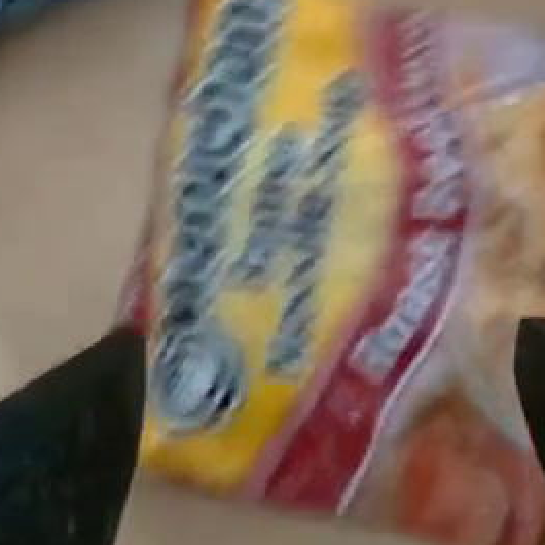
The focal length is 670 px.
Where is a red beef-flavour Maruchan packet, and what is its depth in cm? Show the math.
Pixel: (381, 144)
Edge pixels: (318, 511), (428, 13)
Size in pixels = sqrt((428 - 318)**2 + (511 - 13)**2) = 510 px
Real size ~ 11.0 cm
Distance = focal length * real size / size in pixels = 670 * 11.0 / 510 = 14.5 cm
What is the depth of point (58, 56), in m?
0.184
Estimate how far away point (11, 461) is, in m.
0.063
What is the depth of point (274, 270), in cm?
13.7
